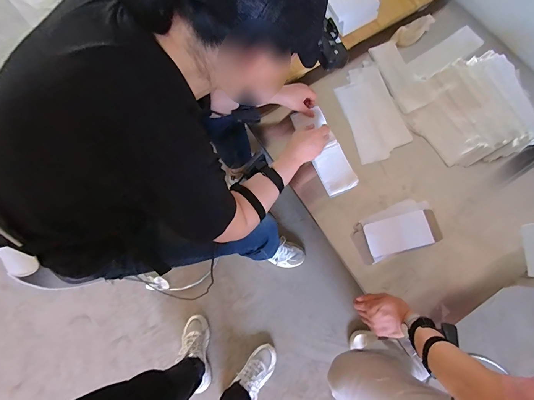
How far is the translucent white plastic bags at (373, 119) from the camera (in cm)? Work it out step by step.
Endpoints: (349, 71), (389, 156)
Actual size ≈ 26.8 cm
Size in pixels = √((389 - 349)² + (156 - 71)²) = 94 px
Focal length ≈ 300 px
Depth = focal length · actual size / size in pixels = 300 · 26.8 / 94 = 85.5 cm
